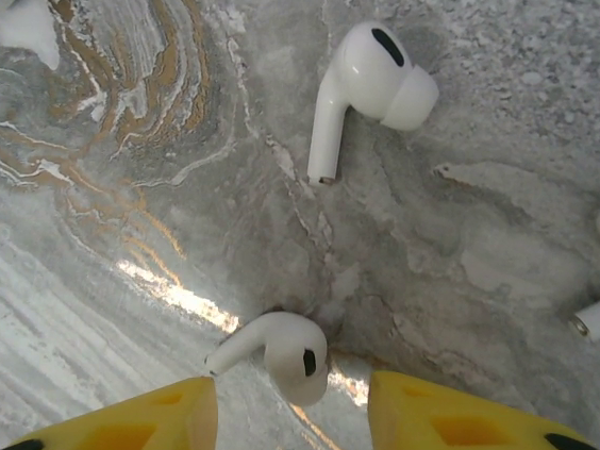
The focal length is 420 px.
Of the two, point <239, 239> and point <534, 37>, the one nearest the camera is point <534, 37>.
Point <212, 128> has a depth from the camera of 0.10 m.
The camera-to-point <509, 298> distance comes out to 0.09 m.
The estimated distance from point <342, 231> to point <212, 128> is 0.04 m.
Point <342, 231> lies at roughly 0.10 m from the camera.
